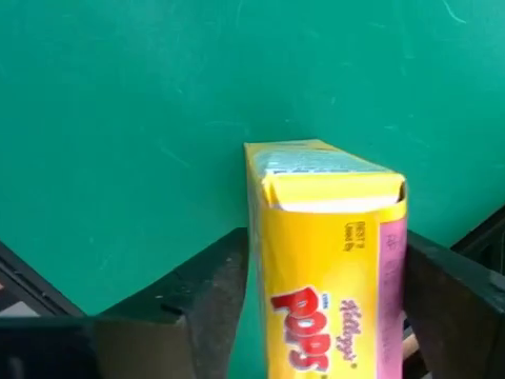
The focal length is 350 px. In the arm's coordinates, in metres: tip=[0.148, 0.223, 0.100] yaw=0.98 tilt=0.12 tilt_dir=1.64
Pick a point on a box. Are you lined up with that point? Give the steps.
Box: pixel (326, 198)
Where the gripper would land: (330, 248)
Gap right in the picture ≈ -0.004 m
Gap up in the picture ≈ 0.020 m
Picture right, in the arm's axes = (cos(yaw), sin(yaw)) = (cos(0.98), sin(0.98)) = (0.557, 0.830)
Picture up, in the arm's axes = (-sin(yaw), cos(yaw)) = (-0.830, 0.557)
Move = gap right * picture right + gap up * picture up = -0.004 * (0.557, 0.830) + 0.020 * (-0.830, 0.557) = (-0.019, 0.008) m
New position = tip + move = (0.148, 0.223) + (-0.019, 0.008) = (0.129, 0.231) m
Distance to move = sqrt((-0.019)^2 + 0.008^2) = 0.021 m
Lined up (within 0.02 m)? 0.021 >= 0.02, so no
